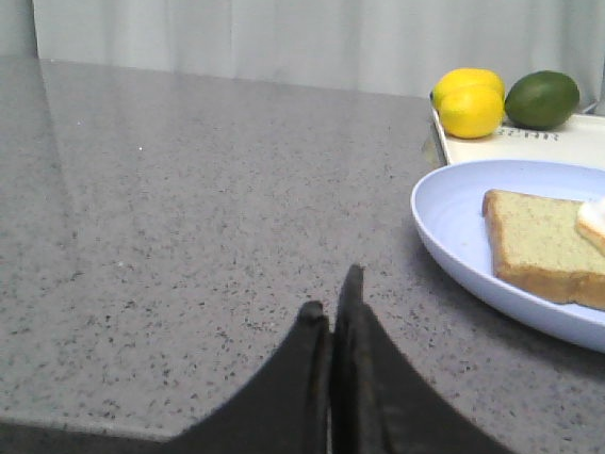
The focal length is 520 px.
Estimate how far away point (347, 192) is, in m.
0.411
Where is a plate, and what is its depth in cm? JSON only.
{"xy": [448, 194], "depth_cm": 37.4}
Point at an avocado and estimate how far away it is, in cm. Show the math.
Position in the image: (540, 101)
Edge pixels: (542, 71), (542, 129)
Span in the image = 129 - 71 = 58 px
Real span ≈ 6.5 cm
Distance = focal length * real span / span in the image = 520 * 6.5 / 58 = 58.3 cm
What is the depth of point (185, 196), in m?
0.379
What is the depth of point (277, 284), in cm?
28.4
